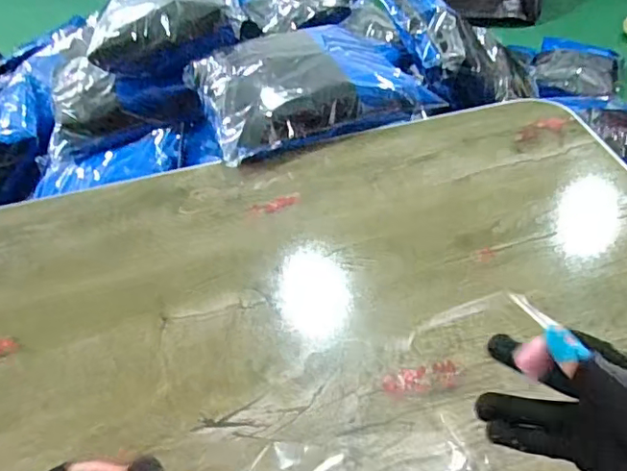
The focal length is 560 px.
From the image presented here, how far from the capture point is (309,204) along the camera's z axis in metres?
0.68

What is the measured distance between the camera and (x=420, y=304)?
55.7cm

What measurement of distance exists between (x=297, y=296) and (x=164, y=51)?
0.52 meters

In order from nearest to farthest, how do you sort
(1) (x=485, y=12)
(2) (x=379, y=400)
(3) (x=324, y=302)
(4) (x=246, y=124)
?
(2) (x=379, y=400)
(3) (x=324, y=302)
(4) (x=246, y=124)
(1) (x=485, y=12)

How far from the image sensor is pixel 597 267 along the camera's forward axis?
22.04 inches

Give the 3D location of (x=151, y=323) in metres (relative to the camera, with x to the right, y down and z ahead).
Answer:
(-0.163, 0.089, 0.574)

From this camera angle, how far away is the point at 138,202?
709 millimetres

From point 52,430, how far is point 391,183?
1.444ft

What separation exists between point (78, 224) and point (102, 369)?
8.70 inches

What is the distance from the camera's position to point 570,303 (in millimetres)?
539

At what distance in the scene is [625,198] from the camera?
60.7 cm

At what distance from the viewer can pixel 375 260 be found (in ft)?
1.96

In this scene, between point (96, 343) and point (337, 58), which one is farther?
point (337, 58)

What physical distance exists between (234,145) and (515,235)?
0.37m

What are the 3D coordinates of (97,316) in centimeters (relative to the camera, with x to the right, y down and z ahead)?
(-22.3, 8.4, 59.3)

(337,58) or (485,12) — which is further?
(485,12)

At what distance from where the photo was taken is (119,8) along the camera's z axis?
959 mm

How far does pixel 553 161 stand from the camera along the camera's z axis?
0.67 metres

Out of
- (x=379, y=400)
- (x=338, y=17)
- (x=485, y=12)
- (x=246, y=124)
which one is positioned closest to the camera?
(x=379, y=400)

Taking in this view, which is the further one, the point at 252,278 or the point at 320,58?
the point at 320,58

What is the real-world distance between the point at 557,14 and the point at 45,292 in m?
1.83

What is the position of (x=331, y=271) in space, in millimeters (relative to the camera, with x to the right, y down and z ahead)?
(20, 38, 591)

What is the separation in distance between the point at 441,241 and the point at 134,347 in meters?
0.34
